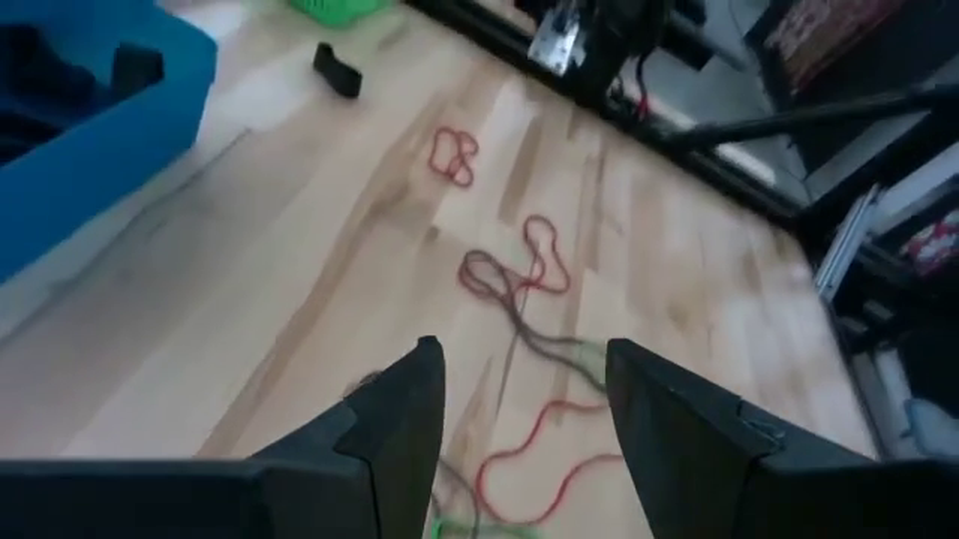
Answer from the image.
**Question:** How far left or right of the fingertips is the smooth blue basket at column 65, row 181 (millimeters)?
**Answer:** left: 198 millimeters

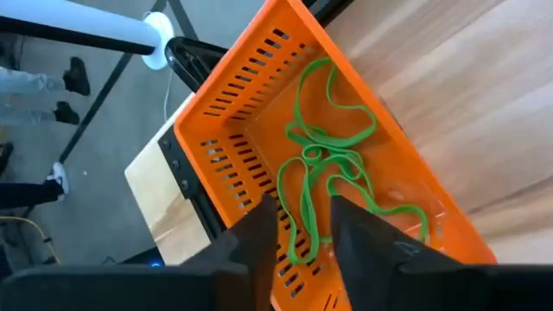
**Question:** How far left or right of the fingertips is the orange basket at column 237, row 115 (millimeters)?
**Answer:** left: 40 millimeters

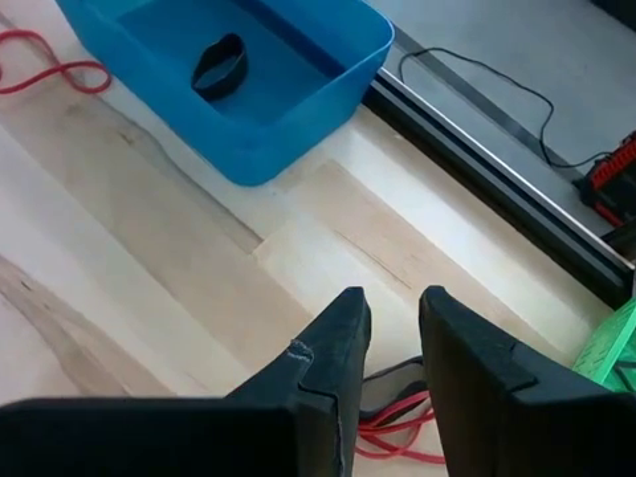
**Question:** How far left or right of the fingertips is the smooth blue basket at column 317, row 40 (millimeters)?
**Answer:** left: 40 millimeters

